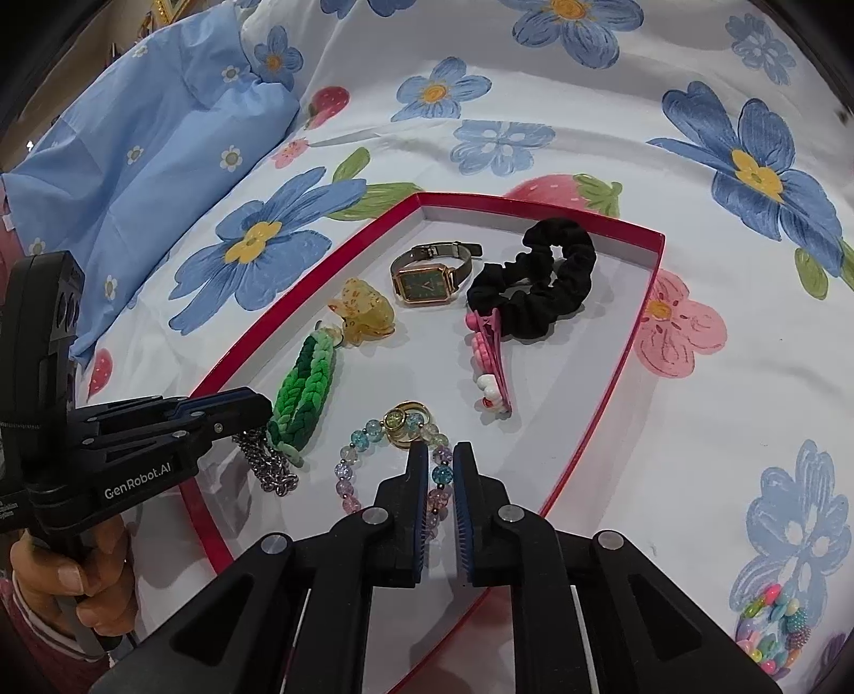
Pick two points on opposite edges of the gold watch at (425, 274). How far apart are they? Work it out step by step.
Actual size ≈ 5.2 cm
Edges: (392, 277), (471, 270)
Apparent size = √((471 - 392)² + (277 - 270)²) = 79 px
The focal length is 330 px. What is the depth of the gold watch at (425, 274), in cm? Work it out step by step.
Distance = focal length · actual size / apparent size = 330 · 5.2 / 79 = 21.7 cm
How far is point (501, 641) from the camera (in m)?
0.09
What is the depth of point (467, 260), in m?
0.21
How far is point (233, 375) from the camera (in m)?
0.20
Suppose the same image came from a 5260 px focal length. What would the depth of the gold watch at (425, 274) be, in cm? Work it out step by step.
Distance = focal length · actual size / apparent size = 5260 · 5.2 / 79 = 346.2 cm
